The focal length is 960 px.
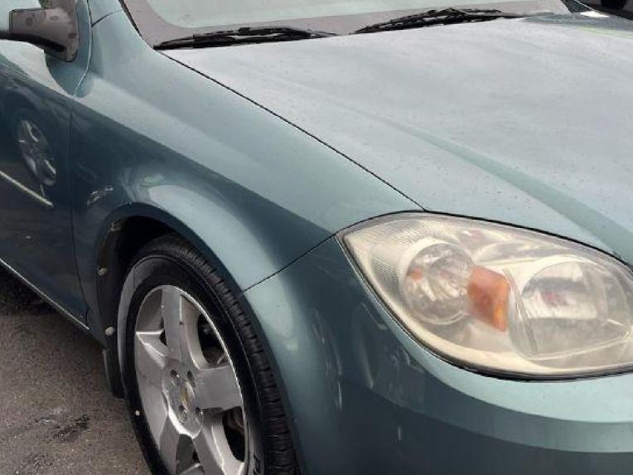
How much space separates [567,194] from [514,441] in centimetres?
46

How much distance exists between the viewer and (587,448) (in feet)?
4.87

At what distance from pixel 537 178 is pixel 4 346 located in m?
2.19

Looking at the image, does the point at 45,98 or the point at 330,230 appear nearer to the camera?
the point at 330,230

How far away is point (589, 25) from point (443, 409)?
5.29 ft

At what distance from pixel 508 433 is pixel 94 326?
4.28 ft

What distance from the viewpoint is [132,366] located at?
2.30 m

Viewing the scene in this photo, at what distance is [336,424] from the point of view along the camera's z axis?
1.70 m

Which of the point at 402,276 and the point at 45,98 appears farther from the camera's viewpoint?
the point at 45,98

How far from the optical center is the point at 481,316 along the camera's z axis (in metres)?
1.57

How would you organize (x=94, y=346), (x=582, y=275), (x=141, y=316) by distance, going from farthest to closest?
(x=94, y=346)
(x=141, y=316)
(x=582, y=275)

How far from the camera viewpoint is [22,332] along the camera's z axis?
342cm

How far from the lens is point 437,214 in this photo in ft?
5.34

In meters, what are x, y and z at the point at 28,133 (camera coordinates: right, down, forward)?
(-0.73, -0.27, 2.54)

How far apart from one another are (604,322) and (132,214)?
1.03m

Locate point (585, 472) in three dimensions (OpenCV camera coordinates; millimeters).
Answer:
(423, 370, 1496)

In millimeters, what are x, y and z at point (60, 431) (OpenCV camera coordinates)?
(-704, 534, 2770)

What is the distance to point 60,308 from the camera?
2662 millimetres

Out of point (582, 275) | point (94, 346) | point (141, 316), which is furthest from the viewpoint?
point (94, 346)

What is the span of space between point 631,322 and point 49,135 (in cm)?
151

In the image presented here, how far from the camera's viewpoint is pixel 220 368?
198 cm

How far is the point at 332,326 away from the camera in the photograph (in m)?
1.67

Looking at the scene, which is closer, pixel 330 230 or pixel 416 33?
pixel 330 230
